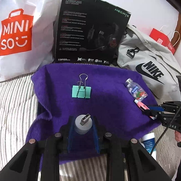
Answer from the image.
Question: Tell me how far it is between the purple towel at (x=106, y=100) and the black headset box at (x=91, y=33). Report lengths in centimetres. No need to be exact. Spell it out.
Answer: Nineteen centimetres

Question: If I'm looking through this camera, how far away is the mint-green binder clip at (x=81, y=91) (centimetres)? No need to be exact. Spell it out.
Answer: Nineteen centimetres

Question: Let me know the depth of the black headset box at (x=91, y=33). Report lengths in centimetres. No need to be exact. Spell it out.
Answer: Twenty-one centimetres

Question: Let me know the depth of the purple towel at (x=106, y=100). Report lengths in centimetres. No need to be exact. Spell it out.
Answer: Twenty-one centimetres

